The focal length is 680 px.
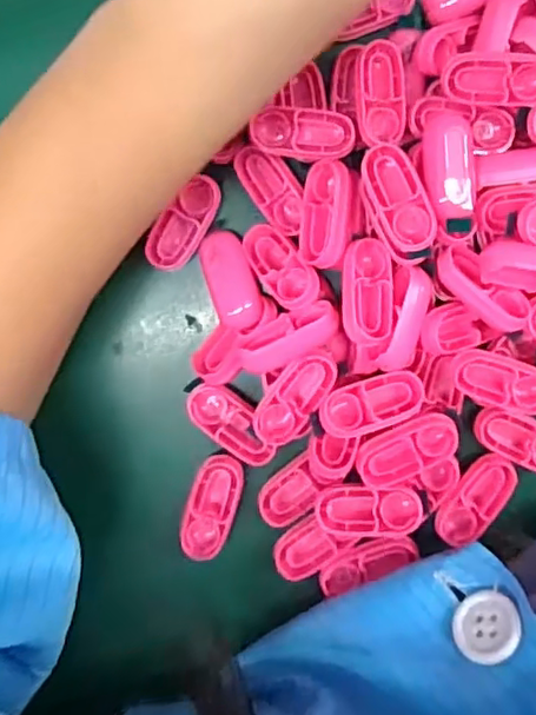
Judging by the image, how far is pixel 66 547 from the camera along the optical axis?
213 millimetres

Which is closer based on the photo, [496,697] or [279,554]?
[496,697]

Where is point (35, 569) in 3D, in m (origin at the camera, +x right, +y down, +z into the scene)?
(-0.063, 0.056, 0.206)

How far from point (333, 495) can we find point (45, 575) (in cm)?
8.8

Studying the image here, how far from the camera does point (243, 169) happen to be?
22.3cm

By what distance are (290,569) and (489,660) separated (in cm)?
6.9

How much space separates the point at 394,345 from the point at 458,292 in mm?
28

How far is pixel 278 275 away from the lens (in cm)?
22.0

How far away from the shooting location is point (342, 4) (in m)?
0.161

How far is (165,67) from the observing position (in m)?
0.156

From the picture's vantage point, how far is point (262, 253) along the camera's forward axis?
0.229 m

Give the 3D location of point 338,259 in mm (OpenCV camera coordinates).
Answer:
(23, -32, 212)

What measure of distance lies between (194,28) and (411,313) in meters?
0.106

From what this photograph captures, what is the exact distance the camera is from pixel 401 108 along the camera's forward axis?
207mm

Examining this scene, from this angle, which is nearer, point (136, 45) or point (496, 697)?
point (136, 45)

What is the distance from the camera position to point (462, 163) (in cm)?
19.6

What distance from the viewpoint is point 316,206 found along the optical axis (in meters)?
0.215

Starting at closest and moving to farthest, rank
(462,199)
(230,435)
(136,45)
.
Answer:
(136,45) < (462,199) < (230,435)

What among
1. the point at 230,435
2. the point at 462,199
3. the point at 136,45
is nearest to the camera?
the point at 136,45

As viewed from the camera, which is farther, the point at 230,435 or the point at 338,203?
the point at 230,435

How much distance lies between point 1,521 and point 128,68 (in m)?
0.122

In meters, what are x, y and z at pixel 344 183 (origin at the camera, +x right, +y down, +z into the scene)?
(0.024, -0.055, 0.206)

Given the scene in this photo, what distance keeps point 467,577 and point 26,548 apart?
0.129 metres
